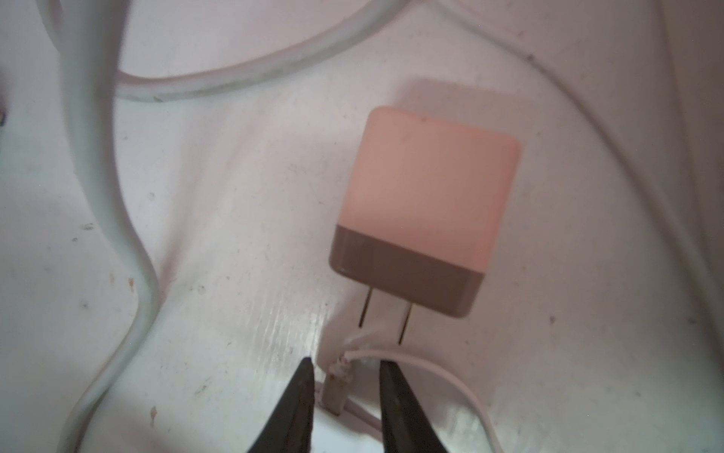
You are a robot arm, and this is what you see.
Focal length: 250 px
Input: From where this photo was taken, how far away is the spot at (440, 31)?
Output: 0.083 m
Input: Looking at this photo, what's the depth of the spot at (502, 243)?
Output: 0.084 m
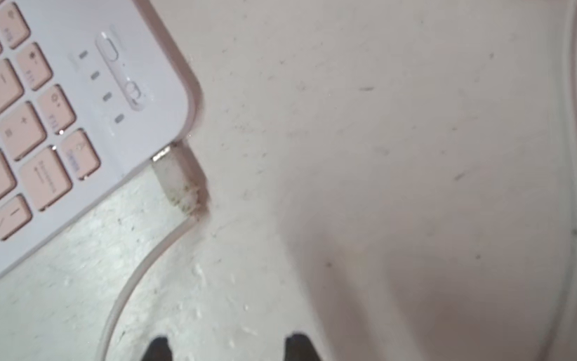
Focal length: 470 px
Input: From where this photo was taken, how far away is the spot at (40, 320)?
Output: 0.154 m
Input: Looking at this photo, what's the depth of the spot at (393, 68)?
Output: 0.139 m
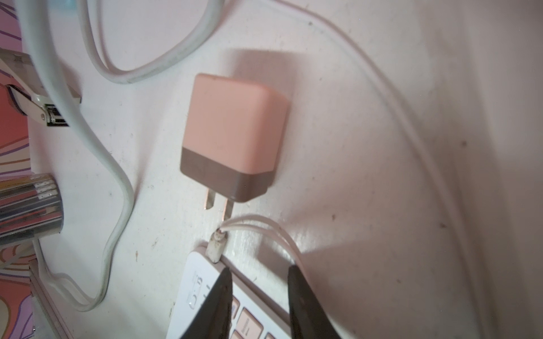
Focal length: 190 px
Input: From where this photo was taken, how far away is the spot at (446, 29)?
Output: 0.060 m
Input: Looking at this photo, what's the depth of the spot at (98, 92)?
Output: 0.174 m
